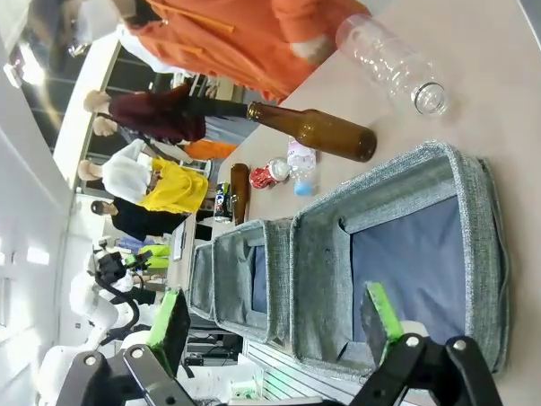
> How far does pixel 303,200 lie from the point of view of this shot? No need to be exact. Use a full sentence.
The image puts pixel 303,200 at a depth of 64 cm.
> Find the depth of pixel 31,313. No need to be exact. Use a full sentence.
Pixel 31,313 is at a depth of 320 cm.
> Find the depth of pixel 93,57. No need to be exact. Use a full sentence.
Measured from the camera, pixel 93,57 is 517 cm away.
